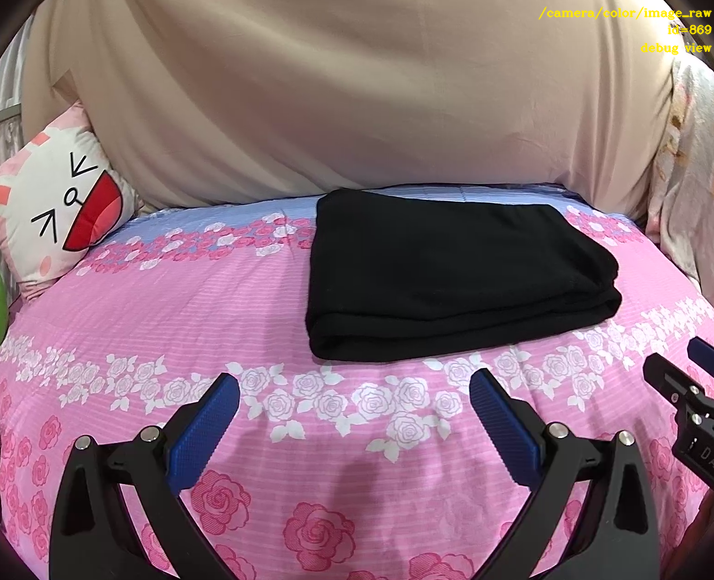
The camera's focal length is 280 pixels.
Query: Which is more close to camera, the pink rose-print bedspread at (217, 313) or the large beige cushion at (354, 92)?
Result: The pink rose-print bedspread
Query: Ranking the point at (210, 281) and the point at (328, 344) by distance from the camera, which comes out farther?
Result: The point at (210, 281)
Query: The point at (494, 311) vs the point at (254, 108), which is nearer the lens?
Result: The point at (494, 311)
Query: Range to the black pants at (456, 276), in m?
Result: About 0.195m
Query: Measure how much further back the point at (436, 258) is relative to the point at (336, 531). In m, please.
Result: About 0.117m
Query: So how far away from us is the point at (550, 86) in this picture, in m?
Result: About 0.285m
